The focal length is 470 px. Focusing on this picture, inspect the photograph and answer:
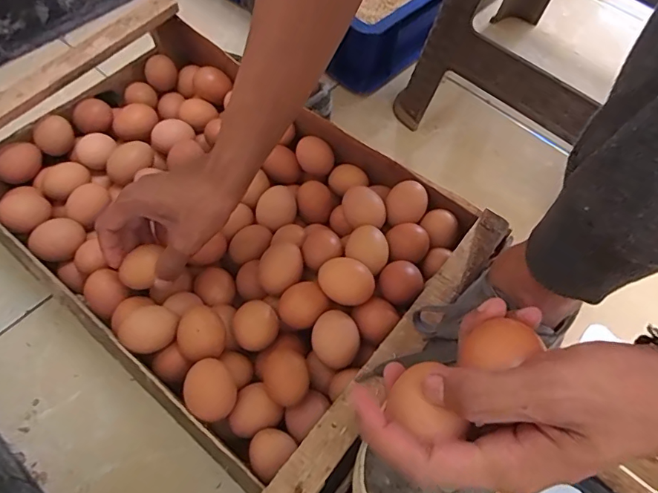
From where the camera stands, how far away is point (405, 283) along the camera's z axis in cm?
44.1

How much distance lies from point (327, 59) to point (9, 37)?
64.5 cm

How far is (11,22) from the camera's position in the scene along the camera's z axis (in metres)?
0.721

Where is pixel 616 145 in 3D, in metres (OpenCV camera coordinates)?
(0.129, -0.045, 0.210)

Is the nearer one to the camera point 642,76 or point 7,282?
point 642,76

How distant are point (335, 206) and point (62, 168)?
309 millimetres

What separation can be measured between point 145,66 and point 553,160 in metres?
0.605

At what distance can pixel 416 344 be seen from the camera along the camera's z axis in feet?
1.258

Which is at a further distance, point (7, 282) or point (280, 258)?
point (7, 282)

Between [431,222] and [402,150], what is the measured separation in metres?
0.346

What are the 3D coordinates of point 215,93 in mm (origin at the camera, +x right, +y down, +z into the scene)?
(-146, -196, 601)

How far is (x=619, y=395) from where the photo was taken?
7.02 inches

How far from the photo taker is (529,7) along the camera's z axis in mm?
851

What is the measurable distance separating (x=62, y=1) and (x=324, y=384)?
75.6 cm

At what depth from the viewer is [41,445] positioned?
0.487m

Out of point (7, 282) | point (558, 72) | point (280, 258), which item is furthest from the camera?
point (558, 72)

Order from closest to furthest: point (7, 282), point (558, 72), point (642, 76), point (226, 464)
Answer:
point (642, 76), point (226, 464), point (7, 282), point (558, 72)

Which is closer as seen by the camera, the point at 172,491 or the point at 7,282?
the point at 172,491

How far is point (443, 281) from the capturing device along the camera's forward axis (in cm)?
41.6

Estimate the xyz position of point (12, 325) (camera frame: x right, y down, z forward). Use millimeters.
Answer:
(-370, 93, 547)

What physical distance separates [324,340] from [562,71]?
72.9cm

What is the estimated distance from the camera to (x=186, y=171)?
1.274 feet

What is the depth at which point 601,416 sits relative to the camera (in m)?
0.179
